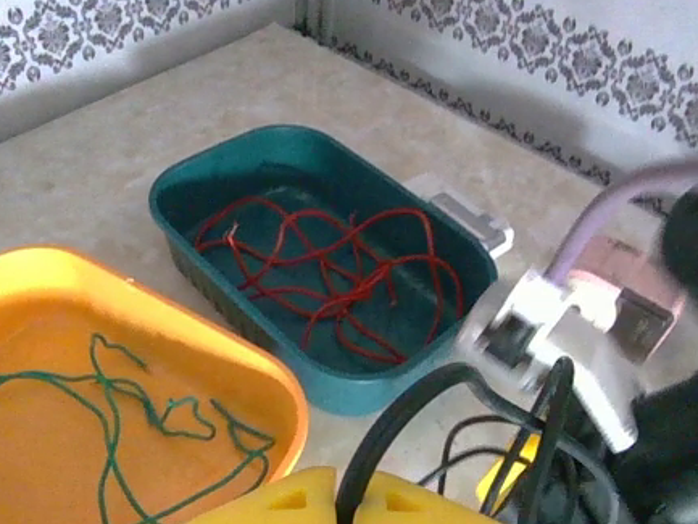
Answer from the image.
<question>How far is the teal tray at pixel (366, 384) from me, looking through this camera?</question>
<answer>36 centimeters</answer>
<question>What's the as-the-crow-flies distance from point (315, 418) to the teal tray at pixel (366, 384)?</question>
<answer>7 centimeters</answer>
<question>What's the depth of point (623, 521) in this frame?</question>
<answer>22 centimeters</answer>
<question>What depth would a depth sensor at the camera report for point (315, 418)?</question>
<answer>42 centimeters</answer>
<question>quick q: point (573, 466) under 43 centimeters from the cam?</question>
<answer>Yep</answer>
